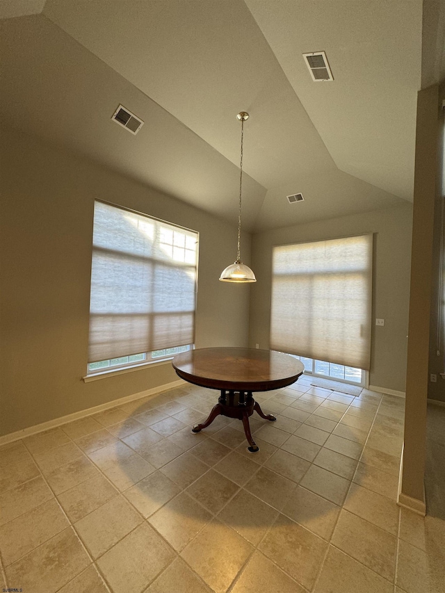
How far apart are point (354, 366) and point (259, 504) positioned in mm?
3094

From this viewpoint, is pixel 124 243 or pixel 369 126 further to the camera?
pixel 124 243

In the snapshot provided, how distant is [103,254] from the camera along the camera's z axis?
9.74ft

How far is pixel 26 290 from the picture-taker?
2363 mm

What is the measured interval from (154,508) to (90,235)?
2.78m

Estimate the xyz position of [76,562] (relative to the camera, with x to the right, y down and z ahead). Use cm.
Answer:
(-79, 144, 125)

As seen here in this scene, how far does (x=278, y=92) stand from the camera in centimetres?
224

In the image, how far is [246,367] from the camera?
2297mm

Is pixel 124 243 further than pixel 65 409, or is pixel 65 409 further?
pixel 124 243

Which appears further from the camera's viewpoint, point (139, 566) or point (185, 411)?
point (185, 411)

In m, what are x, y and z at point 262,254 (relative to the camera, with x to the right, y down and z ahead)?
(0.92, -0.96, 5.33)

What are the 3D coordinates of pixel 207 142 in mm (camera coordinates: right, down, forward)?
(-195, -2004, 3014)

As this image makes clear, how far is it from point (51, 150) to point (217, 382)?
9.78ft

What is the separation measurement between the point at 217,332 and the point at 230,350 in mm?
1623

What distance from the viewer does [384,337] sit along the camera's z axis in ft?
12.5

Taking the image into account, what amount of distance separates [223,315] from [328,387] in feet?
7.57

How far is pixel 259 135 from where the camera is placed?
283 centimetres

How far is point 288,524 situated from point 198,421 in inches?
56.5

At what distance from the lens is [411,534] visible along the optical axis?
145 centimetres

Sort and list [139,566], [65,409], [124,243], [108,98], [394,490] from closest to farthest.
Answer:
[139,566] < [394,490] < [108,98] < [65,409] < [124,243]

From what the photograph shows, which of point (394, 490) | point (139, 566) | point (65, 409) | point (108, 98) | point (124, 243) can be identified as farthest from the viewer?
point (124, 243)

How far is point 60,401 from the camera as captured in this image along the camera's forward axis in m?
2.61

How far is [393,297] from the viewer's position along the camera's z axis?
3.76 meters
